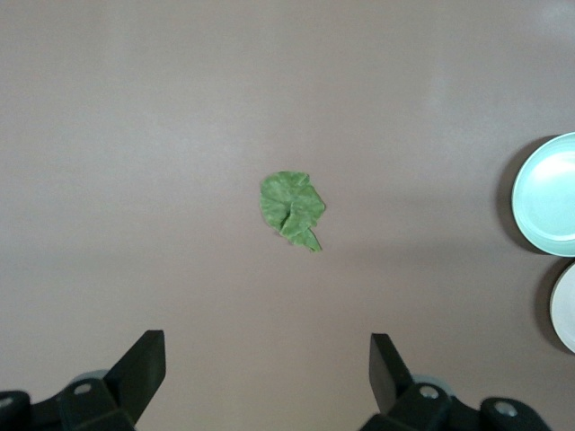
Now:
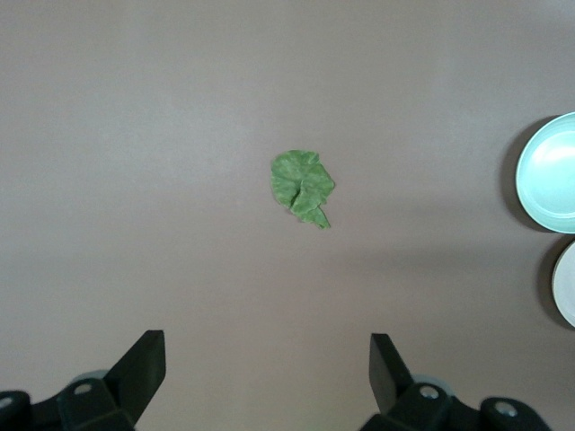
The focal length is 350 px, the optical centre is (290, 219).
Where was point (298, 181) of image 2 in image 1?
[288, 203]
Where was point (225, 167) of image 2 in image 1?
[212, 188]
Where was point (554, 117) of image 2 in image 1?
[553, 136]
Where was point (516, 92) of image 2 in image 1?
[512, 111]
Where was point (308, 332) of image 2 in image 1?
[300, 356]
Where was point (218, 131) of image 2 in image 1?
[206, 152]
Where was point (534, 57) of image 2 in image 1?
[530, 75]
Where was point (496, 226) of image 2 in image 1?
[492, 248]
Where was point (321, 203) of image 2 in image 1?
[311, 225]
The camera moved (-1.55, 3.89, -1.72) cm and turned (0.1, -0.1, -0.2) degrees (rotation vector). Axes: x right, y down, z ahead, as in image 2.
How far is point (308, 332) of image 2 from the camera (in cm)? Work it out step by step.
Match in image 1: (300, 356)
Lens distortion: small
Without the rotation = (300, 356) rotated by (-0.1, 0.1, 0.2) degrees = (300, 357)
Shift in y = 357 - 332 = 25 px
Pixels from centre = 357 - 219 = 138 px
Depth = (focal length * move down - pixels from centre * move ahead) / shift = (350 * 3.89 - 138 * (-1.72)) / 25 = (1361.5 - (-237.36)) / 25 = 1598.86 / 25 = 64.0 cm
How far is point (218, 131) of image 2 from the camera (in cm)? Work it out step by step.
Match in image 1: (206, 152)
Lens distortion: small
Without the rotation = (206, 152) rotated by (-0.1, 0.1, 0.2) degrees = (207, 152)
Shift in y = 152 - 131 = 21 px
Pixels from centre = 152 - 219 = -67 px
Depth = (focal length * move down - pixels from centre * move ahead) / shift = (350 * 3.89 - (-67) * (-1.72)) / 21 = (1361.5 - 115.24) / 21 = 1246.26 / 21 = 59.3 cm
